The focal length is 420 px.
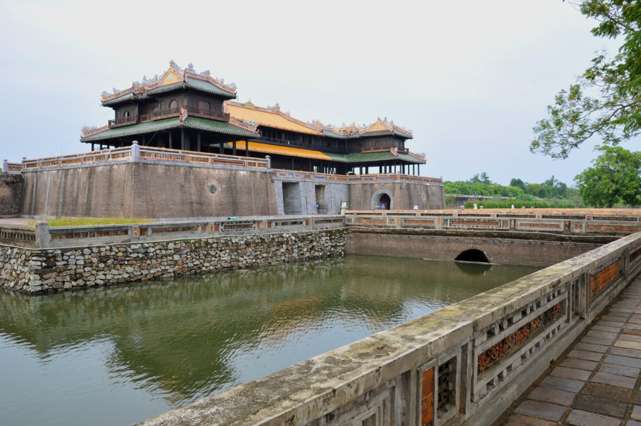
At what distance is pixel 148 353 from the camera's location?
9328mm

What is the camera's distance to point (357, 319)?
11969 millimetres

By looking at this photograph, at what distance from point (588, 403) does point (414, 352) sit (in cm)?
219

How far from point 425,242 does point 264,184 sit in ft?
38.1

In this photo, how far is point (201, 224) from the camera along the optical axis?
17688 mm

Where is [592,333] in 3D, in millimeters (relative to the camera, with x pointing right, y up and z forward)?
(3659, -1618, 5598)

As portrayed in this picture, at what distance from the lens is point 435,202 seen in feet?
130

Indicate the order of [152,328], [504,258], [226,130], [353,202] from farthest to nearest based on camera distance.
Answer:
[353,202], [226,130], [504,258], [152,328]

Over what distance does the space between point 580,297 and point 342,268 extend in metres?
14.9

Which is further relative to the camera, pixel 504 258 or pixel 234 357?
pixel 504 258

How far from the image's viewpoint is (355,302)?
1396 centimetres

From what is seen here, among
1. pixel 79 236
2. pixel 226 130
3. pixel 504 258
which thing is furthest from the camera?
pixel 226 130

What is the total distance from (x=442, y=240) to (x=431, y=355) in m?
19.3

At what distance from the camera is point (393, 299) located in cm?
1425

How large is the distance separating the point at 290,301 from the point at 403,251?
10.2 meters

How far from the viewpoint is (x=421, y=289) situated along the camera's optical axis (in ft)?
51.5

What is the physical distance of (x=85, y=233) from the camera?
1436 cm

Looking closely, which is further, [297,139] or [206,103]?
[297,139]

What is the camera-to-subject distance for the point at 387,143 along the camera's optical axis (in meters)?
39.4

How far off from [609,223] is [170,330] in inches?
676

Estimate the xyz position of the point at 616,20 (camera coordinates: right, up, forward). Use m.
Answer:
(6.58, 4.28, 9.26)

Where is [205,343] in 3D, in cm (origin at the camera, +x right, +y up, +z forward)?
(-274, -312, 993)

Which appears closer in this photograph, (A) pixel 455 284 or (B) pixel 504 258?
(A) pixel 455 284
